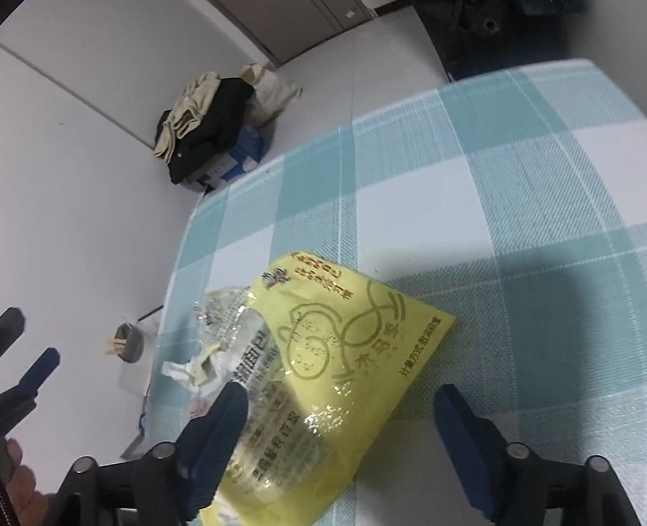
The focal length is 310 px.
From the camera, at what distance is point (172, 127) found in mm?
990

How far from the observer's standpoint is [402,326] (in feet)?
0.394

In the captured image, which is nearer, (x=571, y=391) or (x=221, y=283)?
(x=571, y=391)

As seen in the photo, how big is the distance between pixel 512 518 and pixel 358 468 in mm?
92

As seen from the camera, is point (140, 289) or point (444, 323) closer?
point (444, 323)

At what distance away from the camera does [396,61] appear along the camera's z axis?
1.126 m

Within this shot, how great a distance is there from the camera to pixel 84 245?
32.18 inches

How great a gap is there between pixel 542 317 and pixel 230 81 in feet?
4.631

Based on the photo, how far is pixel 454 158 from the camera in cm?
16.4

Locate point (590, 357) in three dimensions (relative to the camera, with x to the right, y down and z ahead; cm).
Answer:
(10.4, 3.2, 8.2)

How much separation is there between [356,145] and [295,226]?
0.077 m

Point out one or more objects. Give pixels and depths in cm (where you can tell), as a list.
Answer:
- yellow plastic bag (349, 354): 11.9 cm
- clear wrapper (253, 359)

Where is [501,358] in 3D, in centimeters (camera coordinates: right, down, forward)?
(7.2, 3.7, 10.5)

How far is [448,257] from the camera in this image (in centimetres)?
14.1

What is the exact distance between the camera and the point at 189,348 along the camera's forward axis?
0.233 m

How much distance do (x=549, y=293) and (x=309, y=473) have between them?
124mm

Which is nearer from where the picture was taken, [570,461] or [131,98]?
[570,461]

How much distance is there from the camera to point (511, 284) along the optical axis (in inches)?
4.57
